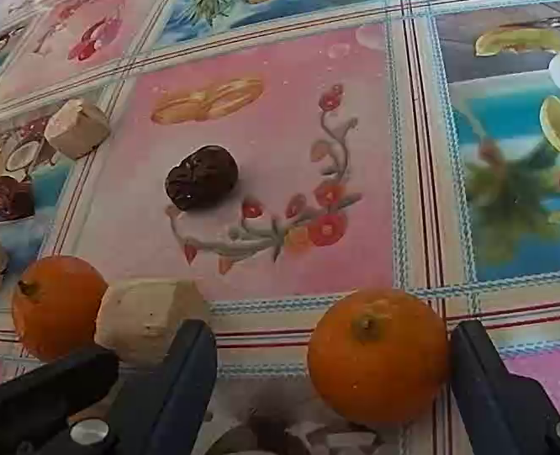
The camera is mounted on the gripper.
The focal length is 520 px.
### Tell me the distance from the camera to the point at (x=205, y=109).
About 21.3 cm

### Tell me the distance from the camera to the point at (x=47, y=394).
About 11.6 cm

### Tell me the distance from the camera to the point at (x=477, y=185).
About 14.7 cm

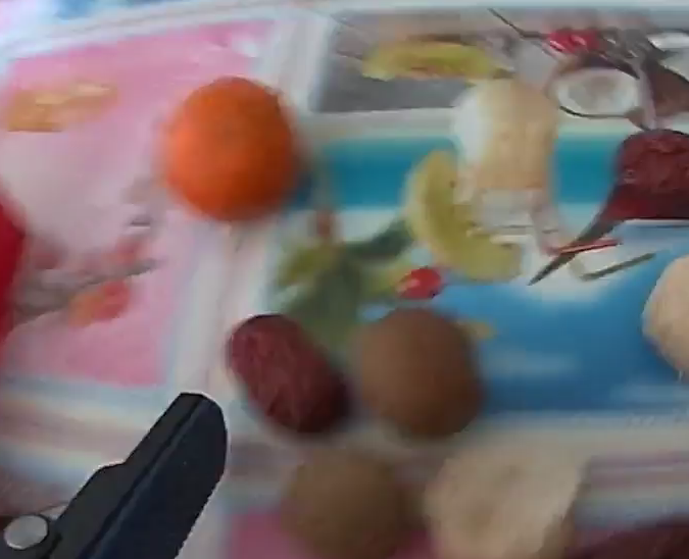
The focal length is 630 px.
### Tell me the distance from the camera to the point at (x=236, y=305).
About 14.0 cm

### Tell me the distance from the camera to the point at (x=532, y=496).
About 9.0 cm

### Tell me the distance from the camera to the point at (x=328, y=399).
About 11.4 cm

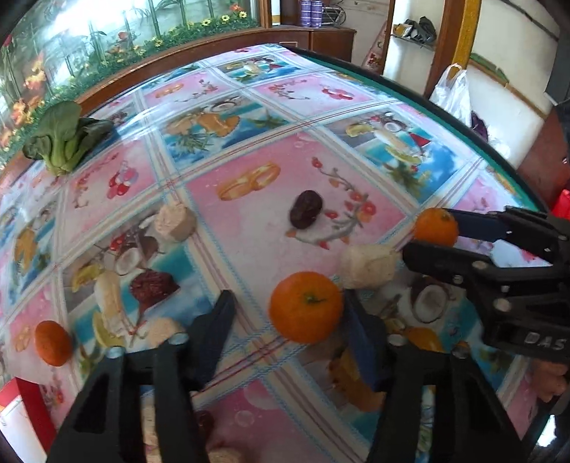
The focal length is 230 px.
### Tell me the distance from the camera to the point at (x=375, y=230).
About 14.6 cm

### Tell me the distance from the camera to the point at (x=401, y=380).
About 5.2 cm

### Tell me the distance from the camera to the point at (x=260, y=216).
About 15.4 cm

